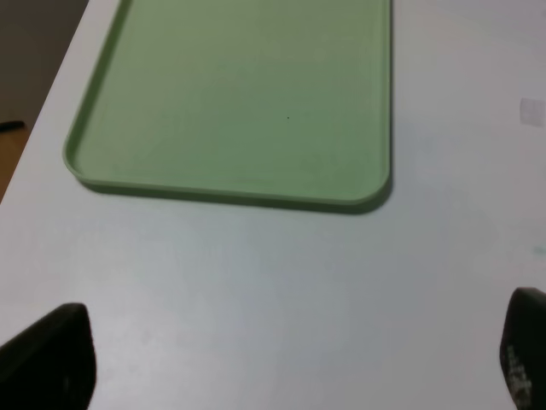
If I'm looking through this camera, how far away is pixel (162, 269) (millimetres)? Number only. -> 373
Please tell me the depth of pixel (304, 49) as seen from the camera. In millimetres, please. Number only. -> 477
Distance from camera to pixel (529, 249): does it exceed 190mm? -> yes
